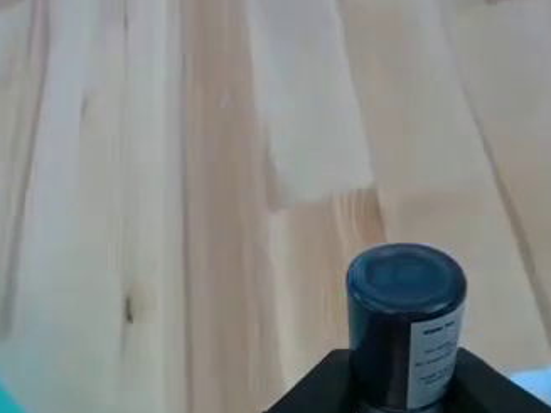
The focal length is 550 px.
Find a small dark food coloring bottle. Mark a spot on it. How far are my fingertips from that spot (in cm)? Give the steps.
Where the fingertips would meet: pixel (403, 377), depth ≈ 11.0 cm
Small dark food coloring bottle: pixel (403, 326), depth ≈ 8.2 cm
Ahead = object depth - fingertip depth = 8.2 - 11.0 = -2.8 cm
Right of the fingertips ≈ -0.2 cm
Down from the fingertips ≈ -1.2 cm
Total distance = √(ahead² + right² + down²) = √((-2.8)² + (-0.2)² + (-1.2)²) = 3.1 cm
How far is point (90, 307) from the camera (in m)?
0.214
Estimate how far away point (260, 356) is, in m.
0.191
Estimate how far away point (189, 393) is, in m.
0.190
